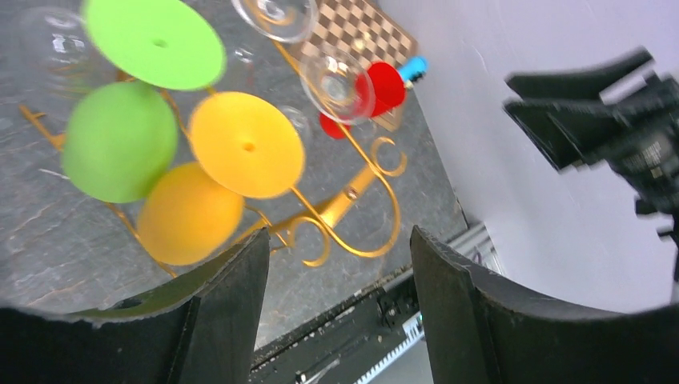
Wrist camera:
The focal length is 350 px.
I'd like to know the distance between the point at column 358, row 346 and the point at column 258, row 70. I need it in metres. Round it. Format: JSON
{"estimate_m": 0.53}
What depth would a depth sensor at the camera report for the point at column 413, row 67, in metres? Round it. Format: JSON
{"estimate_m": 0.80}
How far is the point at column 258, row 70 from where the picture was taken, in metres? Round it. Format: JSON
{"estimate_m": 0.64}
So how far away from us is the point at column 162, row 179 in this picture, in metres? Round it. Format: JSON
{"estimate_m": 0.28}
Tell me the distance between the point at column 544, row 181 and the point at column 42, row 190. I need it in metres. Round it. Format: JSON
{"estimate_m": 0.88}
